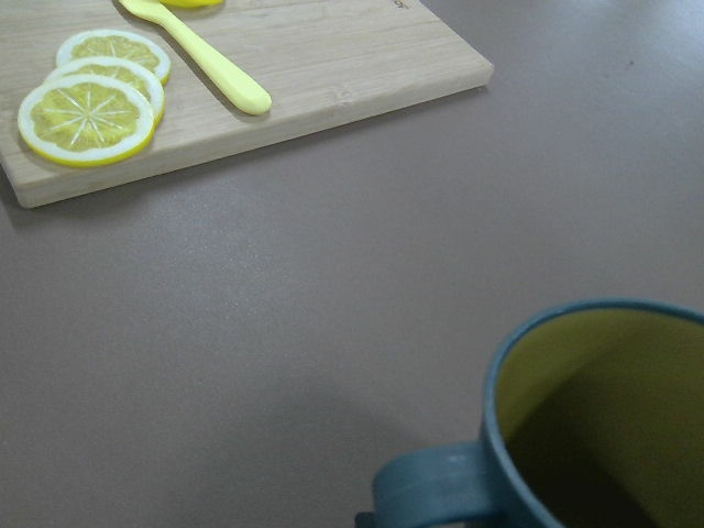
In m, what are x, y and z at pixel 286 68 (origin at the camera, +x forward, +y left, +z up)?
(0.317, 0.041, 0.123)

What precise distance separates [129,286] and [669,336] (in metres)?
0.203

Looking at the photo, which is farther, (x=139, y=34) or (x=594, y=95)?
(x=594, y=95)

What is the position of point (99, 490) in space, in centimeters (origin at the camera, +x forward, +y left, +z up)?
(17.6, 8.8, -7.7)

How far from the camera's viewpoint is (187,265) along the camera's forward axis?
238mm

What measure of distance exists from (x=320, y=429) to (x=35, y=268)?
5.48 inches

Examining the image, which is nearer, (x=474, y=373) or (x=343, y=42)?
(x=474, y=373)

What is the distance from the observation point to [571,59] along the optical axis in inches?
18.19

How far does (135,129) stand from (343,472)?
0.183 m

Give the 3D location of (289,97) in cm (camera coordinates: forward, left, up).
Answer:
(30.1, 3.7, 10.0)

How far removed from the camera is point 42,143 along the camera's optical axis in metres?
0.229

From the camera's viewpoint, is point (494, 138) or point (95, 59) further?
point (494, 138)

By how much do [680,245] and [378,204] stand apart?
209 mm

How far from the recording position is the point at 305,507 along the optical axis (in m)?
0.190

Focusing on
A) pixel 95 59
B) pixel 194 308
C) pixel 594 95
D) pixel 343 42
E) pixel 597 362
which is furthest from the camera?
pixel 594 95

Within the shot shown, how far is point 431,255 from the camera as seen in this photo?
0.916ft

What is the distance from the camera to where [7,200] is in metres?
0.234

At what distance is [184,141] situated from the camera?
0.259 meters

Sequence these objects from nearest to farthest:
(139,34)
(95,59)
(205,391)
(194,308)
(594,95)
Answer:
(205,391)
(194,308)
(95,59)
(139,34)
(594,95)

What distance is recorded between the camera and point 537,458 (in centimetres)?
16.6

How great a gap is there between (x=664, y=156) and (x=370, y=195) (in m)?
0.264

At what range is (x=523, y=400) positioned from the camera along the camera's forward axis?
0.485 ft

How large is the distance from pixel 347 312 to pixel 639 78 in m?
0.408
